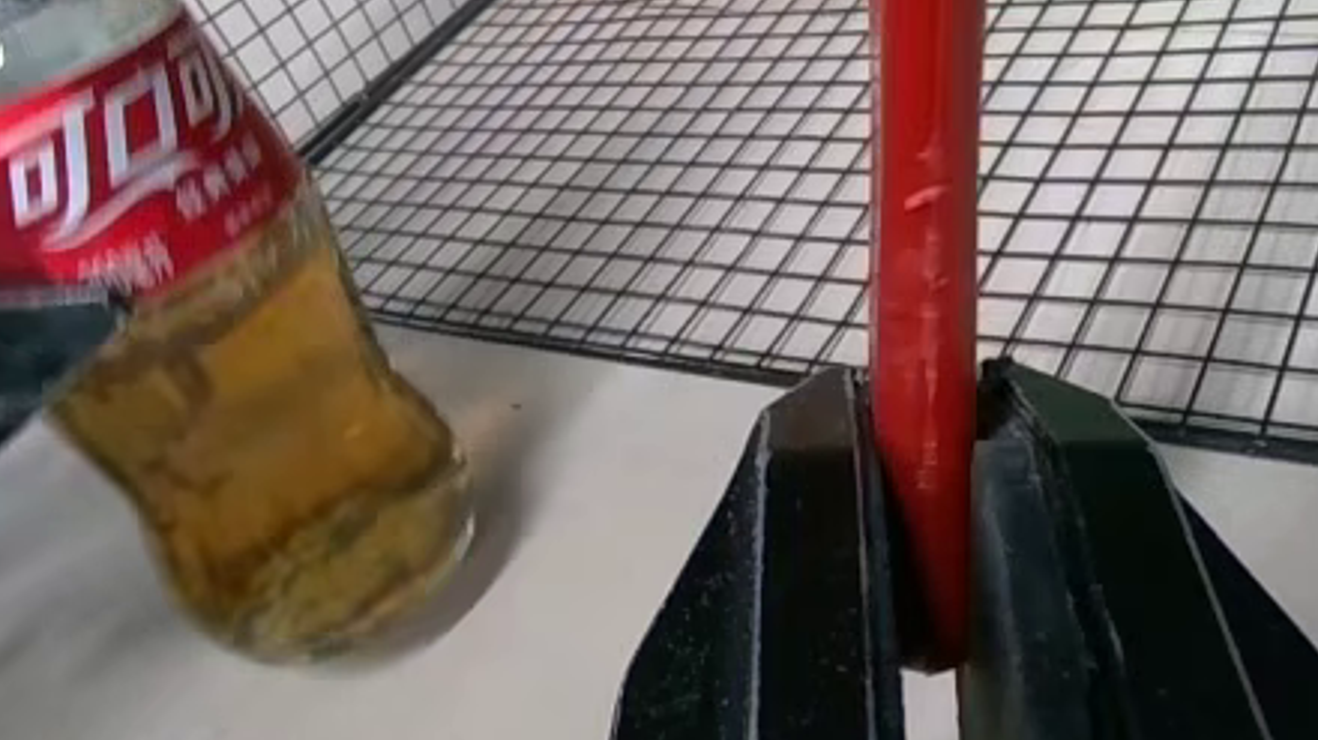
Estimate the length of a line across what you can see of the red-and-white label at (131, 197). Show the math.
Real size ~ 3.1 cm
Edge pixels: (78, 77), (169, 282)
Apparent size = sqrt((169 - 78)**2 + (282 - 77)**2) = 224 px
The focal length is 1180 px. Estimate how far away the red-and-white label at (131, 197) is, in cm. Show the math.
Distance from the camera = focal length * real size / apparent size = 1180 * 3.1 / 224 = 16.3 cm
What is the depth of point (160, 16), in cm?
17.7
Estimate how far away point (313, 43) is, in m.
0.460
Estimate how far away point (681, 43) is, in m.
0.378
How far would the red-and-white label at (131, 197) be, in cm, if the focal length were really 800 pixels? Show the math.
Distance from the camera = focal length * real size / apparent size = 800 * 3.1 / 224 = 11.1 cm
